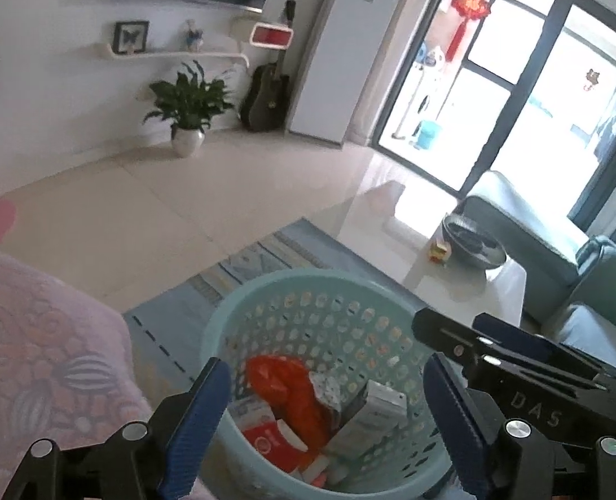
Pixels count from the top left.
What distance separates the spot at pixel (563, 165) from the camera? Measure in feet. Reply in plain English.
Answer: The camera sees the spot at pixel (563, 165) at a depth of 7.4 feet.
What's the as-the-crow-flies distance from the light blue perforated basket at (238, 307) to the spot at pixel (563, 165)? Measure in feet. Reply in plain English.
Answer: The segment joining the light blue perforated basket at (238, 307) and the spot at pixel (563, 165) has a length of 10.0 feet.
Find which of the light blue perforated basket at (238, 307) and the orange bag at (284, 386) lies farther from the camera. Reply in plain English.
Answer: Of the two, the light blue perforated basket at (238, 307) and the orange bag at (284, 386), the farther is the orange bag.
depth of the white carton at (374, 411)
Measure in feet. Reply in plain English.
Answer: The depth of the white carton at (374, 411) is 1.1 feet.
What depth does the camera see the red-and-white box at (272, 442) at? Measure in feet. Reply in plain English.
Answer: The distance between the lens and the red-and-white box at (272, 442) is 1.1 feet.
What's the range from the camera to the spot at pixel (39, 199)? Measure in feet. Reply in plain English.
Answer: The depth at the spot at pixel (39, 199) is 4.0 feet.
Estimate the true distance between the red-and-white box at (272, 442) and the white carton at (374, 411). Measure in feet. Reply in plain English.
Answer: As the crow flies, the red-and-white box at (272, 442) to the white carton at (374, 411) is 0.4 feet.
